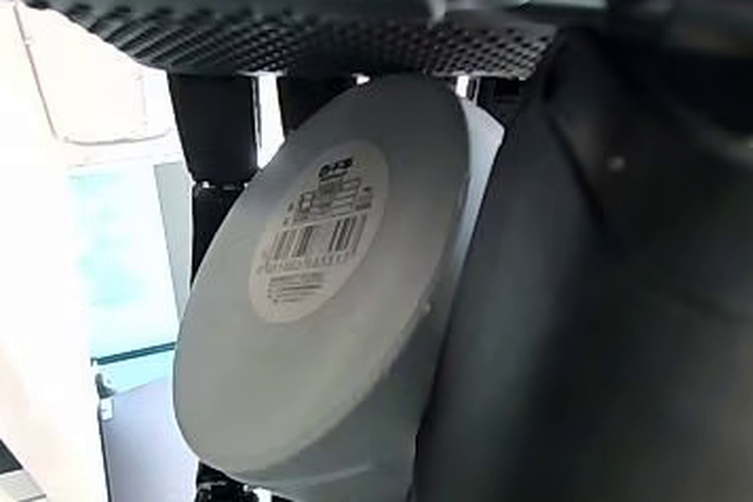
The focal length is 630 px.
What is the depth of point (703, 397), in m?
0.048
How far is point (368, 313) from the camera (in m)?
0.082
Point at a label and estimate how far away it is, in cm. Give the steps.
Location: (317, 241)
Opposite edges: (263, 317), (378, 150)
Size in the image = √((378 - 263)² + (317 - 150)²) = 203 px
Real size ≈ 3.3 cm
Depth = focal length · real size / size in the image = 630 · 3.3 / 203 = 10.2 cm
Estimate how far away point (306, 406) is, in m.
0.083
